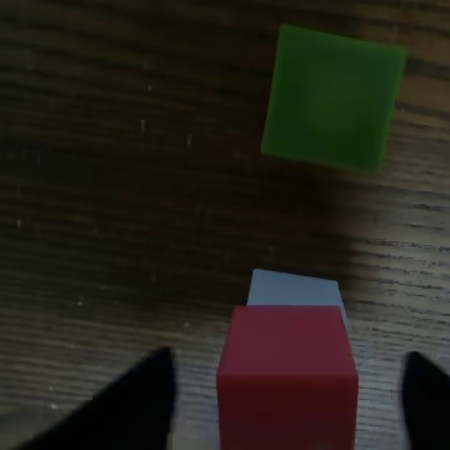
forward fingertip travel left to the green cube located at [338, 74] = 0.017 m
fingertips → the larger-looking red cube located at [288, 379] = 0.023 m
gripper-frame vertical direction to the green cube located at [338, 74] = up
